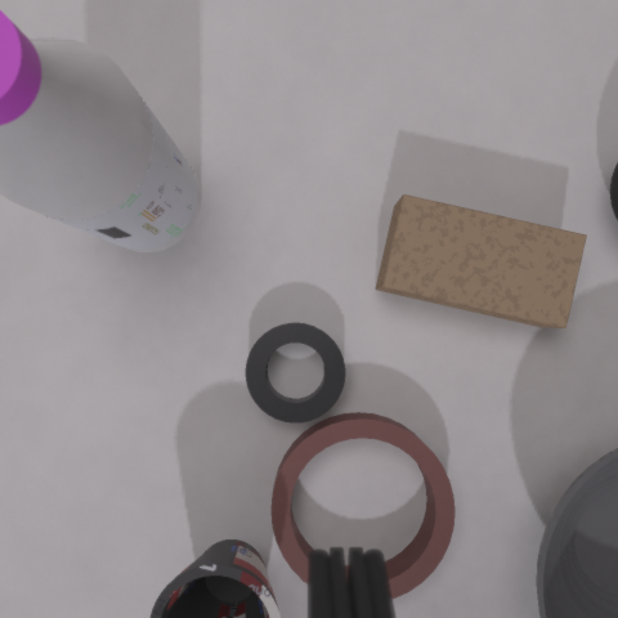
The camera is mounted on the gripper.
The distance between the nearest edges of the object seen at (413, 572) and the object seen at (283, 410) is 5 mm.
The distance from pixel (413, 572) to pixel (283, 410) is 108 mm.
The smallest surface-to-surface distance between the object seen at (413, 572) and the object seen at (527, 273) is 68 mm.
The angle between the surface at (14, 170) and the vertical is 25°.
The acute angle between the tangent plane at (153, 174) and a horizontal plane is 90°.
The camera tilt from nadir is 1°.
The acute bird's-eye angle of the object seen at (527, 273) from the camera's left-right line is 13°.
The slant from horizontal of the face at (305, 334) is 0°.
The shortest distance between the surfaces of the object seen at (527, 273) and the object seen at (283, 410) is 37 mm.
